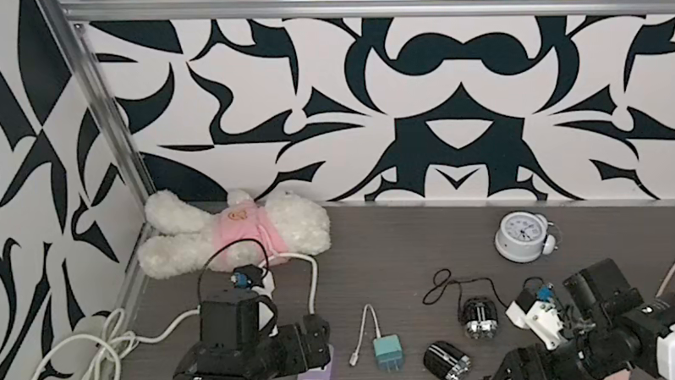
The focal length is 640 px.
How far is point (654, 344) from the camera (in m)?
0.619
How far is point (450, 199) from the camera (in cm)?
125.9
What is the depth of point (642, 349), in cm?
63.8
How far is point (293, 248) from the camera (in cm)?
106.9
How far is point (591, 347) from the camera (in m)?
0.732
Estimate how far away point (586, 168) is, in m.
1.210
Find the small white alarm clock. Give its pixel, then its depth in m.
(521, 237), 1.124 m
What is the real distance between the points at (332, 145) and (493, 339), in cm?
45.9
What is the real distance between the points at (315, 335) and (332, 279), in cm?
28.8
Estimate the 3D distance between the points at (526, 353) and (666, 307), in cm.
17.7
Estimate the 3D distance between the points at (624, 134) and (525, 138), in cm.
18.0
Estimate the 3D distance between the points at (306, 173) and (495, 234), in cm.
37.3
